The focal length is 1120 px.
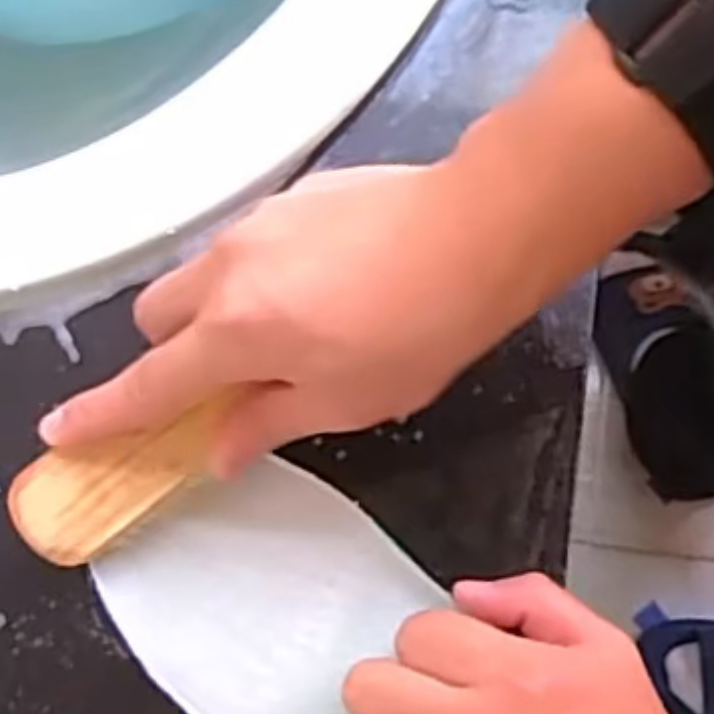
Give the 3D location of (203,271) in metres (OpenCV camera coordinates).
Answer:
(-0.049, -0.026, 0.358)

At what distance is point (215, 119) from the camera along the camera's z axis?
44.4 centimetres

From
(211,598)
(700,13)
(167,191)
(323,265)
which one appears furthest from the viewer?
(167,191)

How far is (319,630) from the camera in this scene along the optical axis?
385 millimetres

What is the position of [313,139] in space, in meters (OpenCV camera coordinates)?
(-0.017, -0.083, 0.447)

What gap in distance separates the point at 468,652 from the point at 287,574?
0.249ft

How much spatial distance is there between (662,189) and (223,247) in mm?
131

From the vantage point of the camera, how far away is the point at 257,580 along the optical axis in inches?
15.37

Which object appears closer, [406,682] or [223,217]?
[406,682]

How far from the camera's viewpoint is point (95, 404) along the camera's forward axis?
1.204 feet

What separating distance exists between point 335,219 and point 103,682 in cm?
18.2

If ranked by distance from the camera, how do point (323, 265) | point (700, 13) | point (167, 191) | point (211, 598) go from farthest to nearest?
1. point (167, 191)
2. point (211, 598)
3. point (323, 265)
4. point (700, 13)

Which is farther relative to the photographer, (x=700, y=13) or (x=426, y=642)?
(x=426, y=642)

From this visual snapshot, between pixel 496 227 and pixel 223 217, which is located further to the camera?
pixel 223 217

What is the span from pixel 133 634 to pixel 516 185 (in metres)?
0.199

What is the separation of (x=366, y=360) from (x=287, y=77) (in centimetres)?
15.9

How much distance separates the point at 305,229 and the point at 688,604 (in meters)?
0.922

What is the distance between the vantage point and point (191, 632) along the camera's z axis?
383mm

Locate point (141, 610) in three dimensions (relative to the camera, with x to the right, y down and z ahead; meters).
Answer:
(-0.076, 0.089, 0.385)

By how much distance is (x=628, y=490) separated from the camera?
117.8 centimetres

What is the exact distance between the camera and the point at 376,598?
38.8cm

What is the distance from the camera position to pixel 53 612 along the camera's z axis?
1.289 ft

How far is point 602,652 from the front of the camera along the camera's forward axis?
363mm
